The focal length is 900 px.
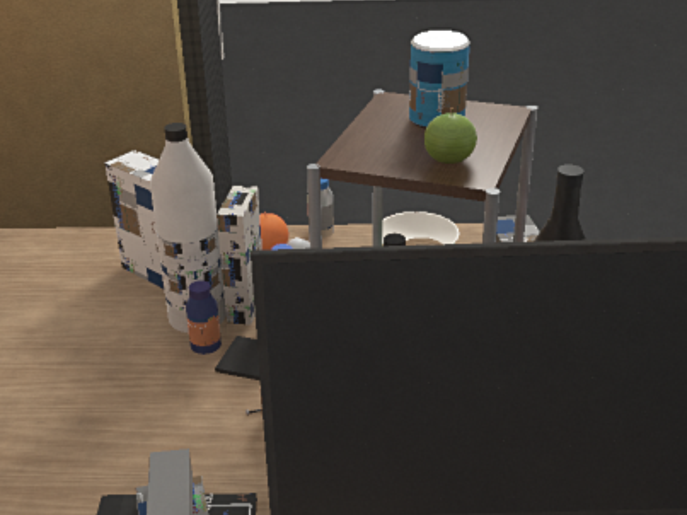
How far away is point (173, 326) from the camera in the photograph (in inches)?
52.62

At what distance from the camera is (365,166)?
1084 millimetres

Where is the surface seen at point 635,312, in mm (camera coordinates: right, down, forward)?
(248, 47, 781)

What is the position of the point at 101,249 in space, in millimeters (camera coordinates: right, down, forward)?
(-420, -13, 1537)

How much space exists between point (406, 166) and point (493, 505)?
40.7 centimetres

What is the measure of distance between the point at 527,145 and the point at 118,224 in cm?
65.1

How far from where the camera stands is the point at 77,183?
2.857m

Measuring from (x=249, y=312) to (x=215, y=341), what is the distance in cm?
7.7

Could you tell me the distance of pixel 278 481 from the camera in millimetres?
869

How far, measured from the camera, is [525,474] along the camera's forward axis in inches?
34.46

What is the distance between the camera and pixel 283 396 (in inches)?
32.05

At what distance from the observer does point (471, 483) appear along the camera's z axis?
87.9 centimetres

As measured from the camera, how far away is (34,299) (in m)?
1.406

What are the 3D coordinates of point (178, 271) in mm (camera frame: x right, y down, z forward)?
(-236, 21, 1271)

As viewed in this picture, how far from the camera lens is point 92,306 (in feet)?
4.555
